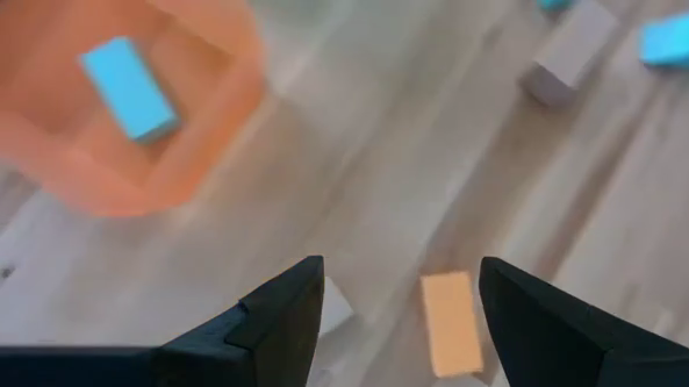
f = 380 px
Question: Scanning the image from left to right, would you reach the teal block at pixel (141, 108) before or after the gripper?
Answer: Before

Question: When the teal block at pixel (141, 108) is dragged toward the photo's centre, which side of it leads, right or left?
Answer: Right

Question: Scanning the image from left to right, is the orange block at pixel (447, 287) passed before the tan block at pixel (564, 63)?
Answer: Yes

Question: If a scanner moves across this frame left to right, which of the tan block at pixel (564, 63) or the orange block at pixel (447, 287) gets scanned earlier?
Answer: The orange block

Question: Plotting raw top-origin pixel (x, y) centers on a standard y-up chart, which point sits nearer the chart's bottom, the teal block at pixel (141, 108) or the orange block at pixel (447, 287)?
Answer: The teal block

